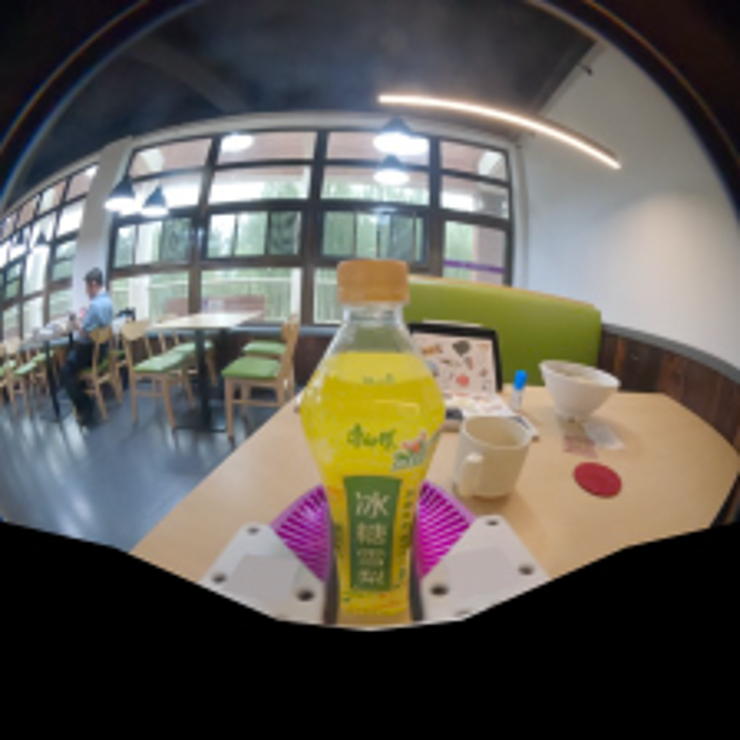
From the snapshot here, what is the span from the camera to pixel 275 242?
9.321 feet

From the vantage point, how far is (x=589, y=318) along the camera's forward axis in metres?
1.153

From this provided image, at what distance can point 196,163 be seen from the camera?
2172 millimetres

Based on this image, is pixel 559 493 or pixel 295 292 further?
pixel 295 292

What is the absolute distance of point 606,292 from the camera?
4.647 ft

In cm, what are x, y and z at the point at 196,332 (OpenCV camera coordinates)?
(-125.1, -26.0, 177.7)

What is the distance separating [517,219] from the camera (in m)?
2.641

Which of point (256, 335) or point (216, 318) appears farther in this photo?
point (256, 335)

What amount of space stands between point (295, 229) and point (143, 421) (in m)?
2.457

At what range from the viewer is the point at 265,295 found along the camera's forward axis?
118.33 inches

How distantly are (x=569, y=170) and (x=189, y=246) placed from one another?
389.8 cm

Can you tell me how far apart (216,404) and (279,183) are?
2.454 m

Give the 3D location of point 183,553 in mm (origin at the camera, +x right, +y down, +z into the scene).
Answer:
(-161, 158, 164)

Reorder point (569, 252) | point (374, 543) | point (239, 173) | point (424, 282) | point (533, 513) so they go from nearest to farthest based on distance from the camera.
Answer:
point (374, 543) → point (533, 513) → point (424, 282) → point (569, 252) → point (239, 173)

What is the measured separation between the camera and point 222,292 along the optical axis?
9.566 feet

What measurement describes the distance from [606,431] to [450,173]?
10.713 feet

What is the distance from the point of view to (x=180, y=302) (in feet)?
9.006
